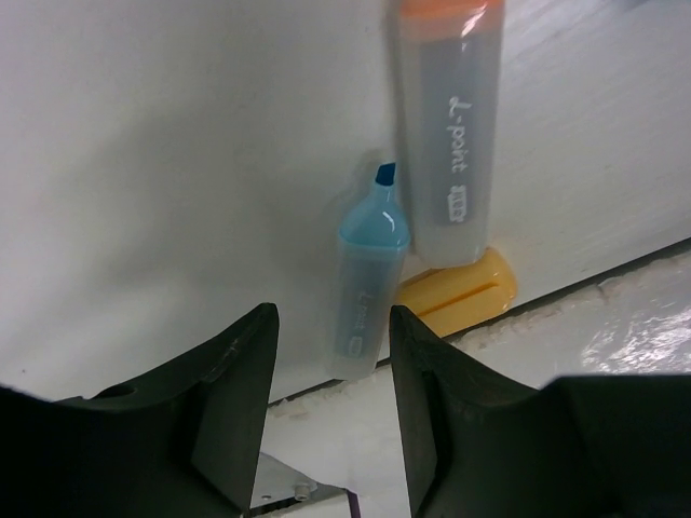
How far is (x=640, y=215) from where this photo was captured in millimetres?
143

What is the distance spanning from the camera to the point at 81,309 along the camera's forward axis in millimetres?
168

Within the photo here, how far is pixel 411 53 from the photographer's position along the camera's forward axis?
9.9 cm

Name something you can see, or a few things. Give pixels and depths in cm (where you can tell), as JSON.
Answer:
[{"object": "clear orange-ended marker", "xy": [448, 130]}, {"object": "yellow cap", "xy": [459, 294], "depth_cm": 15.1}, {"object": "small uncapped blue highlighter", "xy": [365, 289], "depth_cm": 14.3}]

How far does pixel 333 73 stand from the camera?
0.358 ft

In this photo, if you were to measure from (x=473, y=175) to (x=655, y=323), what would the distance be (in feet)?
0.400

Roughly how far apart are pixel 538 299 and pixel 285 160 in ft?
0.381

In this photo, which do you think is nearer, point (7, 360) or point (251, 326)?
point (251, 326)

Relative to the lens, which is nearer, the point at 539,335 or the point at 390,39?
the point at 390,39

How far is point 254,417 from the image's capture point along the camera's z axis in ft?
0.365

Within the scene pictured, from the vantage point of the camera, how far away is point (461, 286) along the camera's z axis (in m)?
0.150

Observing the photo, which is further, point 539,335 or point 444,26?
point 539,335

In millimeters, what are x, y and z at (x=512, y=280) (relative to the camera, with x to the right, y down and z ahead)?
(57, 5, 146)

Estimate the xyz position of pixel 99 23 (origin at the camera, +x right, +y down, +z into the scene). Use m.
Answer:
(-0.060, -0.058, 0.100)

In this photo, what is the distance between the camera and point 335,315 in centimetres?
15.5

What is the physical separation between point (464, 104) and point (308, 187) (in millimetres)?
52

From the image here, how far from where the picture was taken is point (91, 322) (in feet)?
0.570

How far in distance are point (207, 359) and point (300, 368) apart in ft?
0.366
